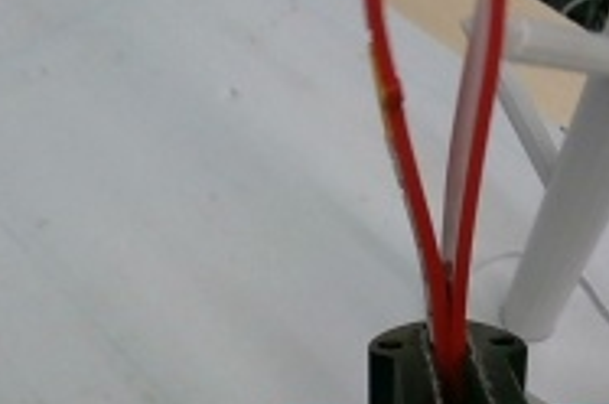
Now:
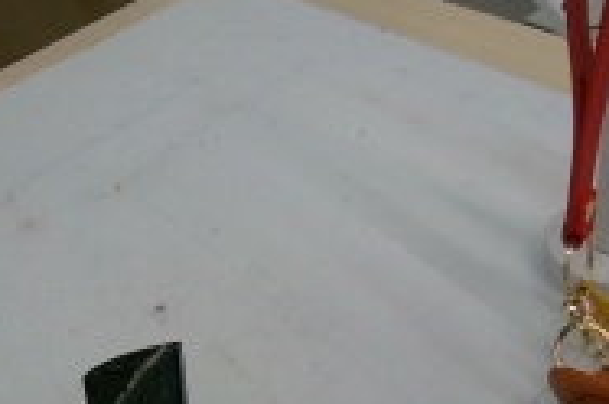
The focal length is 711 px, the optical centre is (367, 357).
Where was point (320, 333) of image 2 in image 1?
[175, 403]
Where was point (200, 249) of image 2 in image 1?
[19, 252]
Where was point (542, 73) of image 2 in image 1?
[460, 33]
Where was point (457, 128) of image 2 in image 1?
[354, 105]
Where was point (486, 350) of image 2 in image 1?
out of view
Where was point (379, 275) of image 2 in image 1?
[249, 321]
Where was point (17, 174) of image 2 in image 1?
out of view
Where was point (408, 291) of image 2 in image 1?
[284, 350]
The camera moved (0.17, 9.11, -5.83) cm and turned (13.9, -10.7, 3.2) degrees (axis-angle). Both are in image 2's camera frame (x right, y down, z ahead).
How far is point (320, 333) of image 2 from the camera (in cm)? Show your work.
In image 1: (175, 403)
Lens distortion: small
Corrected for the turn = (175, 403) rotated by (-13.9, 10.7, -3.2) degrees = (315, 586)
Shift in y = 586 - 333 = 253 px
Pixels from centre = 586 - 357 = 229 px
Depth = (focal length * move down - pixels from centre * move ahead) / shift = (711 * 9.11 - 229 * (-5.83)) / 253 = (6477.21 - (-1335.07)) / 253 = 7812.28 / 253 = 30.9 cm
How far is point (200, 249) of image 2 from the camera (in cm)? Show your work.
In image 1: (19, 252)
Lens distortion: small
Corrected for the turn = (19, 252) rotated by (-13.9, 10.7, -3.2) degrees = (172, 442)
Shift in y = 442 - 249 = 193 px
Pixels from centre = 442 - 357 = 85 px
Depth = (focal length * move down - pixels from centre * move ahead) / shift = (711 * 9.11 - 85 * (-5.83)) / 193 = (6477.21 - (-495.55)) / 193 = 6972.76 / 193 = 36.1 cm
